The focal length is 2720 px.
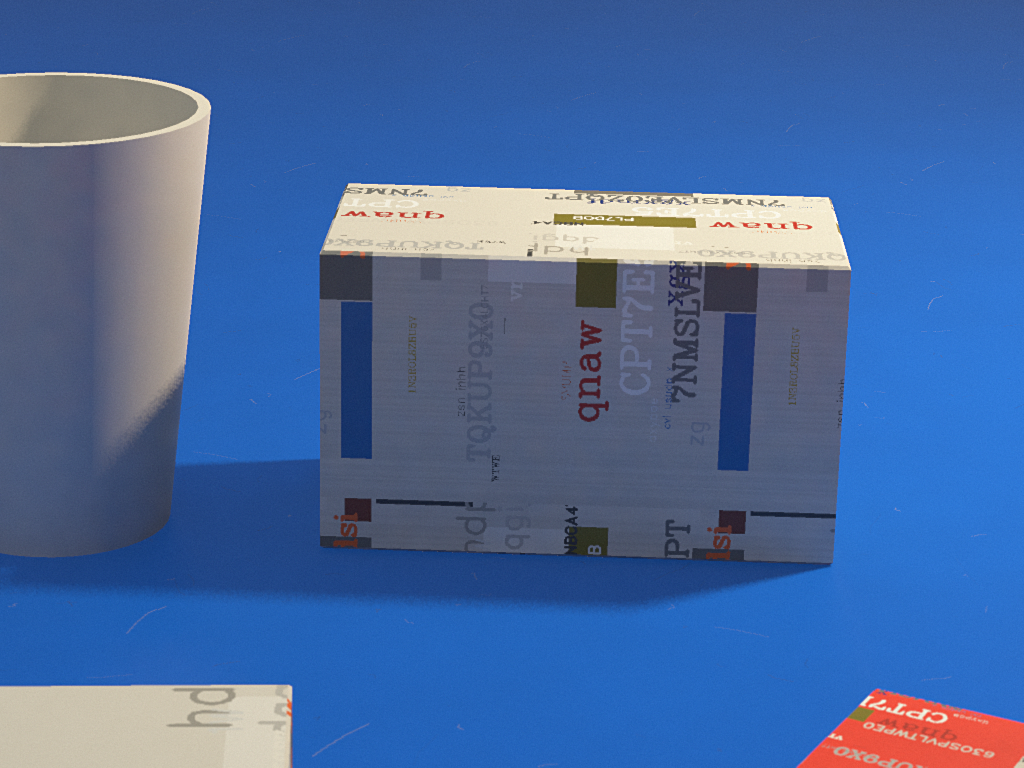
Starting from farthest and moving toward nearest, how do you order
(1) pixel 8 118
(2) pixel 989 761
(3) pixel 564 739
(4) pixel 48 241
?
(1) pixel 8 118 → (4) pixel 48 241 → (3) pixel 564 739 → (2) pixel 989 761

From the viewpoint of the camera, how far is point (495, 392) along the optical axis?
0.657 metres

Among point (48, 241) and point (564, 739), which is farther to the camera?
point (48, 241)

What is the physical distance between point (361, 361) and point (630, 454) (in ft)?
0.226

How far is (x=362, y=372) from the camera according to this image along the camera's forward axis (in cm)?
65.6

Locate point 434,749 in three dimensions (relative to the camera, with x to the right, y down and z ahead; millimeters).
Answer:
(-16, 76, 568)

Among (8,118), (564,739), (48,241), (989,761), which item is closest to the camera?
(989,761)

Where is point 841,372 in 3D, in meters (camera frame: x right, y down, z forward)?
(0.079, -0.003, 0.652)

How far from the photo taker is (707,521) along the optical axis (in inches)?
26.18

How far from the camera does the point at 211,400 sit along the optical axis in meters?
0.776

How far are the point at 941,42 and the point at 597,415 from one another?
2.215ft

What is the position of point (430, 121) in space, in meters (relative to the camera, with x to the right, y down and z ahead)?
(-0.033, -0.107, 1.110)

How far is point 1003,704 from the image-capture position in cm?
59.5

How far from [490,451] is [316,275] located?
0.814ft

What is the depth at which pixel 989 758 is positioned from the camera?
1.667 ft

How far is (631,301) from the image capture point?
64.8cm

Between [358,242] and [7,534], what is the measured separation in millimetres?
111

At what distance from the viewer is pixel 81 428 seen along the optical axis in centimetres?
65.0

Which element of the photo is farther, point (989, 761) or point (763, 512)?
point (763, 512)

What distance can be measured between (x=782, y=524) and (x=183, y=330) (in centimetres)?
15.4

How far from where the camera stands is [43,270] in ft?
2.070

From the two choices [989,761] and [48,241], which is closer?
[989,761]

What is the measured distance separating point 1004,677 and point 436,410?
15.0cm
